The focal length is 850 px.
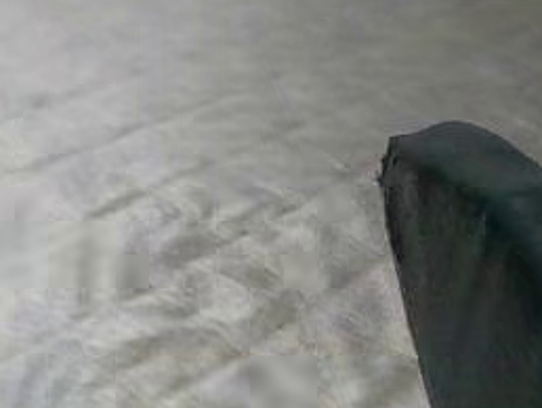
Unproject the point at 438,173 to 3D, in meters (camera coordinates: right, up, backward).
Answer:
(0.016, 0.003, -0.091)

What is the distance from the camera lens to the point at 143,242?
2.400ft

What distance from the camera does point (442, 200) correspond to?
8.9 centimetres

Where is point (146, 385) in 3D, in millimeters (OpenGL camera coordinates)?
(-88, -126, -606)

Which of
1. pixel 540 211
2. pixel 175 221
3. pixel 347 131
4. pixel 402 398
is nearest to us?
pixel 540 211

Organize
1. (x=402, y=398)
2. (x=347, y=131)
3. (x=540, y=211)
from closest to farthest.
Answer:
1. (x=540, y=211)
2. (x=402, y=398)
3. (x=347, y=131)

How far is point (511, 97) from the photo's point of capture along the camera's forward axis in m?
1.10

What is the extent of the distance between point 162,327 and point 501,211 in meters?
0.59

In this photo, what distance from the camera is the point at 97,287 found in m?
0.68

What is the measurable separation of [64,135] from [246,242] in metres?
0.23

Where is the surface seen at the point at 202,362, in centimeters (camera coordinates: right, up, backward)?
(-5.1, -11.4, -63.4)

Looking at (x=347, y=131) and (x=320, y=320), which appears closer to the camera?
(x=320, y=320)

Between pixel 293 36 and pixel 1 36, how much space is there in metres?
0.39

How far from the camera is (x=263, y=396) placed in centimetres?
62.1

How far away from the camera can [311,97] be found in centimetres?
100.4

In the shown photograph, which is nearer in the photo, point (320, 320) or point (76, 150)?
point (320, 320)

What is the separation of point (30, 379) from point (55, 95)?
40.5 centimetres

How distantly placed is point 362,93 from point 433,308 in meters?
0.96

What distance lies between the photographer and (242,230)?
0.77 metres

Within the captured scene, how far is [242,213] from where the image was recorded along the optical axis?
79.2 centimetres

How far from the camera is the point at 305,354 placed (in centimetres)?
66.4

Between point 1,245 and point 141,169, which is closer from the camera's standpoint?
point 1,245

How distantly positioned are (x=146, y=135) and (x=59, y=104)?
0.348ft
